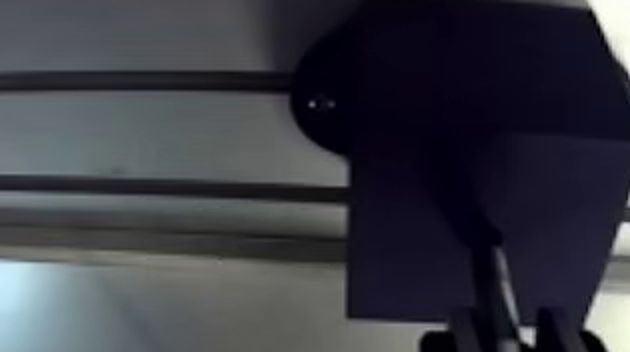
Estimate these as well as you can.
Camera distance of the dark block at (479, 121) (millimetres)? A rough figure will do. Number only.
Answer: 186
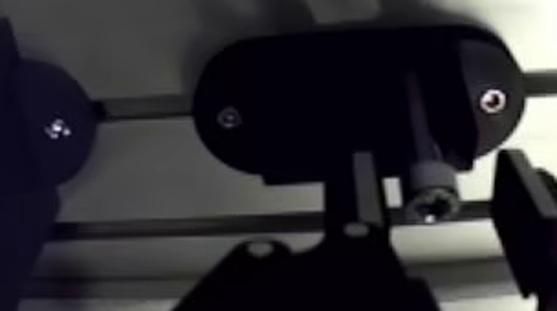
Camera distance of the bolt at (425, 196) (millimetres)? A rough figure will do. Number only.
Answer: 178
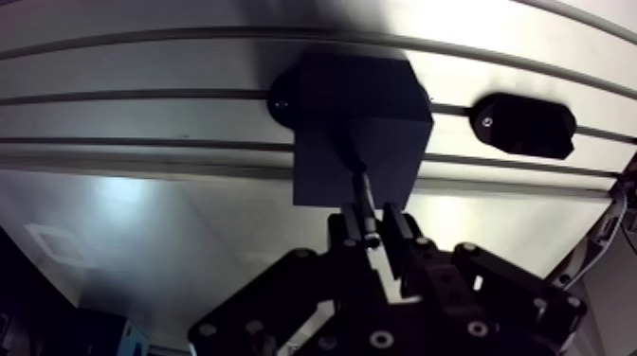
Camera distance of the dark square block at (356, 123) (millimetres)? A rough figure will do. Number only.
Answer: 188
